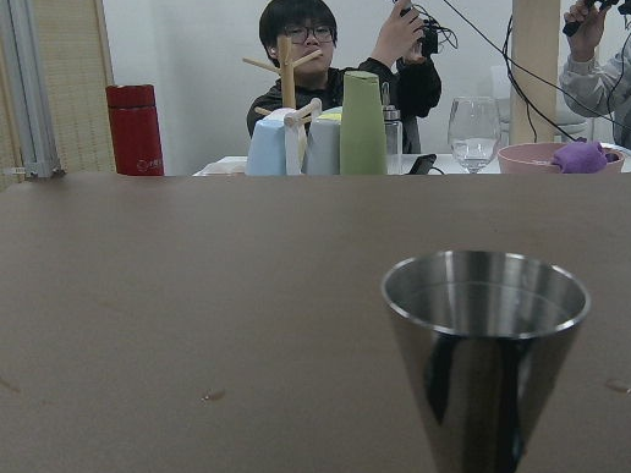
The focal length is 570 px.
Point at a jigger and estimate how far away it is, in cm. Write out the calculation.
Location: (484, 322)
Opposite edges: (472, 251), (529, 438)
Apparent span = √((529 − 472)² + (438 − 251)²) = 195 px
Real span ≈ 4.8 cm
Depth = focal length × real span ÷ apparent span = 570 × 4.8 ÷ 195 = 14.0 cm
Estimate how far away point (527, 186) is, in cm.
68.7
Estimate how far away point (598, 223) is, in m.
0.54
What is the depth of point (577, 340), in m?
0.34
